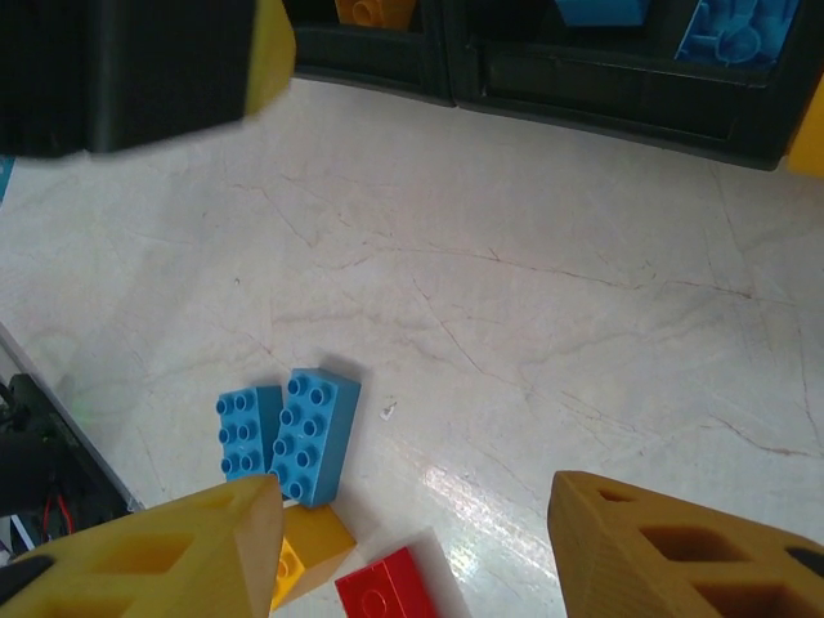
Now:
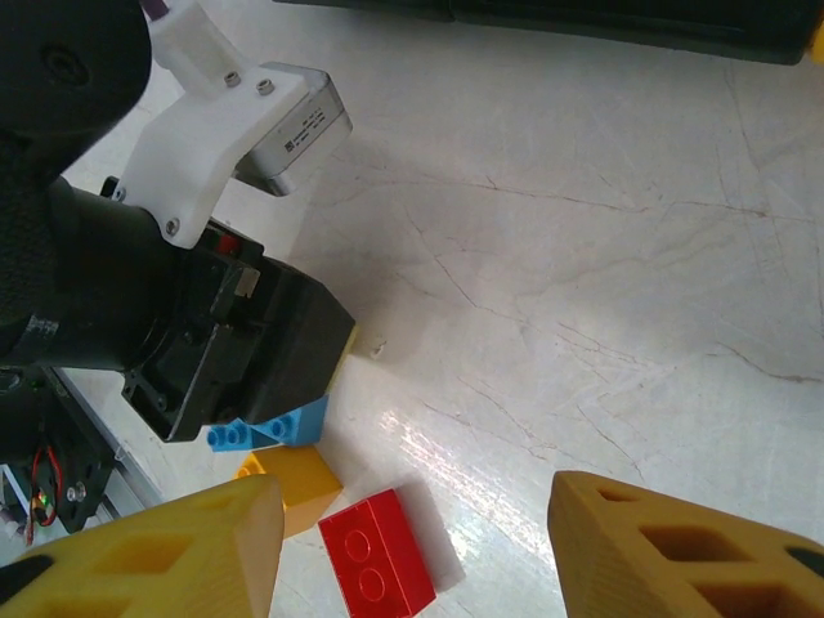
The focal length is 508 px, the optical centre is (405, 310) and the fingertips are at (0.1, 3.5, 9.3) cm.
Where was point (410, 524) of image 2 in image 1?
[423, 583]
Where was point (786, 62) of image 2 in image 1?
[763, 168]
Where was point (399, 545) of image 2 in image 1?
[412, 599]
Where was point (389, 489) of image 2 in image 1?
[403, 547]
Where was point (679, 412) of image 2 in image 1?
[677, 480]
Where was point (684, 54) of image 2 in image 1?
[670, 152]
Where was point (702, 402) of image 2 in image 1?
[698, 471]
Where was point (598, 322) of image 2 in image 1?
[598, 391]
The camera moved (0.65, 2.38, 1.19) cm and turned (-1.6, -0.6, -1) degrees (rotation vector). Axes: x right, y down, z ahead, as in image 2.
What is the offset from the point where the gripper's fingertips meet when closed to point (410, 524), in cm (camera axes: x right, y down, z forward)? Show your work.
Match in image 1: (423, 583)
Lens distortion: small
Without the rotation = (423, 583) rotated by (1.6, 0.6, 1) degrees = (423, 565)
Parallax in y = 565 - 524 = 41 px
Pixels from centre = 565 - 310 = 255 px
Depth = (focal length * move down - pixels from centre * move ahead) / parallax = (508 * 2.38 - 255 * 1.19) / 41 = (1209.04 - 303.45) / 41 = 905.59 / 41 = 22.1 cm
Right of the camera = (x - centre x) * depth / focal length = (410 - 405) * 22.1 / 508 = 0.2 cm
Down from the camera = (y - centre y) * depth / focal length = (524 - 310) * 22.1 / 508 = 9.3 cm
From the fingertips = (right, down, depth) - fingertips = (0.2, 9.3, 22.1) - (0.1, 3.5, 9.3) = (0.1, 5.8, 12.8) cm
Is that point where the fingertips would close? no
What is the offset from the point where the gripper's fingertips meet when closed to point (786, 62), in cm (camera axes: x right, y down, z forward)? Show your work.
Match in image 1: (763, 168)
Lens distortion: small
Without the rotation = (763, 168) rotated by (1.6, 0.6, 1) degrees = (777, 158)
Parallax in y = 158 - 62 = 96 px
Pixels from centre = 158 - 310 = -152 px
Depth = (focal length * move down - pixels from centre * move ahead) / parallax = (508 * 2.38 - (-152) * 1.19) / 96 = (1209.04 - (-180.88)) / 96 = 1389.92 / 96 = 14.5 cm
Right of the camera ~ 11.0 cm
Down from the camera ~ -7.2 cm
From the fingertips = (right, down, depth) - fingertips = (11.0, -7.2, 14.5) - (0.1, 3.5, 9.3) = (10.9, -10.7, 5.2) cm
Is that point where the fingertips would close? no
